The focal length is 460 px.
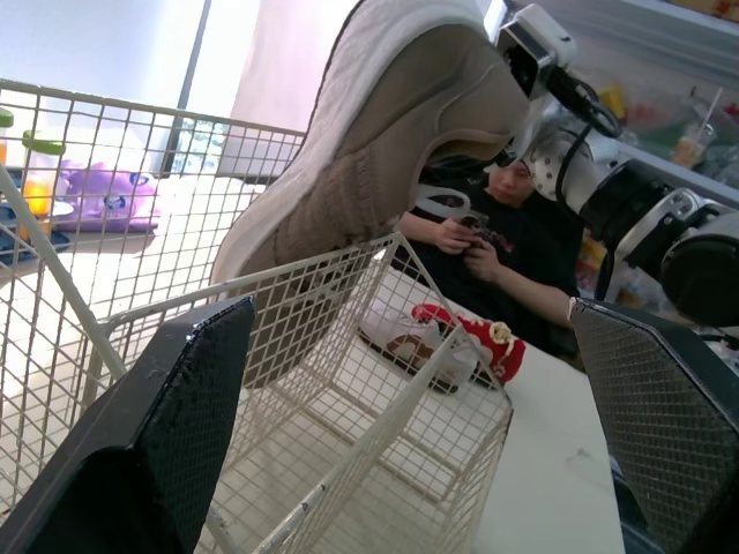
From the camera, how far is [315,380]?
0.422m

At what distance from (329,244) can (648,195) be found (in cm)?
24.5

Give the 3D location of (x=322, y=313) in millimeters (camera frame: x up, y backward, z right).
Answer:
(-26, -307, -31)

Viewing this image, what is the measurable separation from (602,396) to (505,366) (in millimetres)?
509

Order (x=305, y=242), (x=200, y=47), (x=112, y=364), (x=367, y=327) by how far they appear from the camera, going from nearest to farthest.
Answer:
1. (x=112, y=364)
2. (x=305, y=242)
3. (x=367, y=327)
4. (x=200, y=47)

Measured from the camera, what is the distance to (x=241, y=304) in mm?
95

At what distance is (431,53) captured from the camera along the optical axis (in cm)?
23.3

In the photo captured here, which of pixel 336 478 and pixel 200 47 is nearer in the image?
pixel 336 478

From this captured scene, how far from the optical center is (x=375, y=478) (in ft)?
1.231

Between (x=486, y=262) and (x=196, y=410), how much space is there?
1.076 meters

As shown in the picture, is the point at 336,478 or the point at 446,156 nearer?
the point at 336,478

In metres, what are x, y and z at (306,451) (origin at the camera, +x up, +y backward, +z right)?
(-0.145, -0.371, -0.051)

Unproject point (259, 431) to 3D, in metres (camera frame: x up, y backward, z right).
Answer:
(-0.125, -0.361, -0.087)

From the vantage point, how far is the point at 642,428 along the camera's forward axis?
76mm

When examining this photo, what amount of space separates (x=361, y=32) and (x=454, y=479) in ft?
1.177

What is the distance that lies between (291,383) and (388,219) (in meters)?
0.199

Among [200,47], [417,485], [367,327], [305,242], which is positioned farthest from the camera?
[200,47]

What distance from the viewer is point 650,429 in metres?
0.074

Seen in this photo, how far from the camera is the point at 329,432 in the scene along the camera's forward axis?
40.1cm

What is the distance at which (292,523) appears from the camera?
5.75 inches

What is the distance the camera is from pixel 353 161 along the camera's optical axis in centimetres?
24.3

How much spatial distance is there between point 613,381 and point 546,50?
0.285 metres

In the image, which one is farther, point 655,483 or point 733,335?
point 733,335
